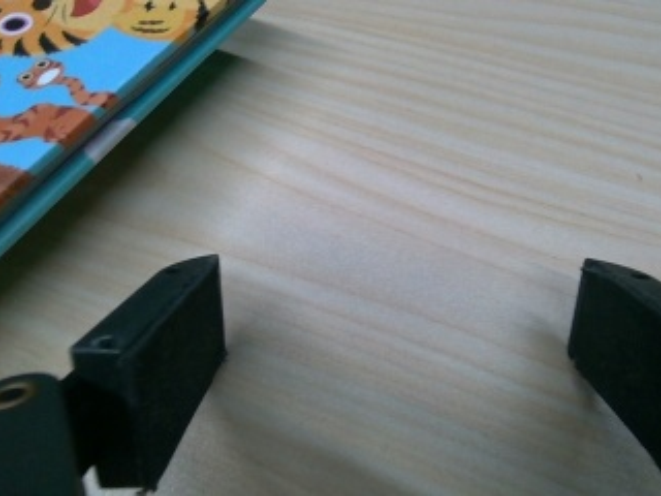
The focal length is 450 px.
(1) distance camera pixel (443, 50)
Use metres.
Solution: 0.150 metres
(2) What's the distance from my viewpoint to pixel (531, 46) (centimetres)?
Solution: 15.0 centimetres
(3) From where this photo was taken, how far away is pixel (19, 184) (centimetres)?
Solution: 9.0 centimetres
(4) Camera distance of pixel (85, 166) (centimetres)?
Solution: 10.1 centimetres
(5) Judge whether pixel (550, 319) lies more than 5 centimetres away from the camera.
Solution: yes
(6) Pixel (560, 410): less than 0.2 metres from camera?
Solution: yes
